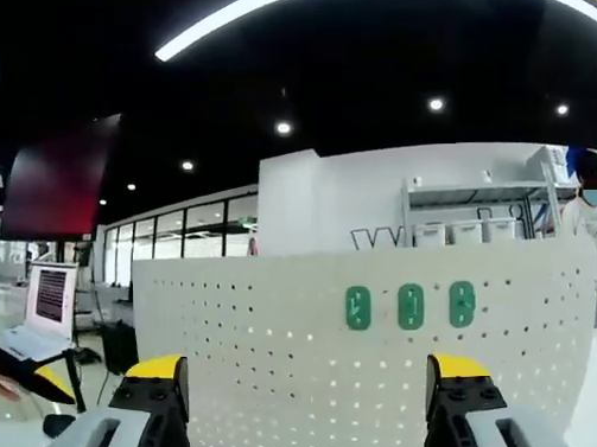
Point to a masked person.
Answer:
(596,204)

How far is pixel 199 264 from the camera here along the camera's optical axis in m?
0.33

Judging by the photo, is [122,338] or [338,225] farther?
[338,225]

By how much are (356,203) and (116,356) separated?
9.786 ft

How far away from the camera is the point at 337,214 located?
9.042ft

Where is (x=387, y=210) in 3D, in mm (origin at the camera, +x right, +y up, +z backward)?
(944, 148, -2555)

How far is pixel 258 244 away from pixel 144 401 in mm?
2798

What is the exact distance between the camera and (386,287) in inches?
8.86

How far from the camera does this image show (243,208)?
154.65 inches

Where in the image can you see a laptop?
(49, 304)

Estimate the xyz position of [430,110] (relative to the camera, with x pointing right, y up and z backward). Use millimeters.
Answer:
(1458, 1302, -2344)

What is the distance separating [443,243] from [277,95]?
7.169 feet

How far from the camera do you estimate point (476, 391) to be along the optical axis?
5.5 centimetres

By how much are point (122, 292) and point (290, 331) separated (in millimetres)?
5177

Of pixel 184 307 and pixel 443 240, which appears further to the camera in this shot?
pixel 443 240

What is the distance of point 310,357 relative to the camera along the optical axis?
24.2 cm

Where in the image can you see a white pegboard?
[399, 364]

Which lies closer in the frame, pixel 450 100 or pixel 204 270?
pixel 204 270

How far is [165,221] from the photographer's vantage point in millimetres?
4741

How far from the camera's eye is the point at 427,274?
0.692ft
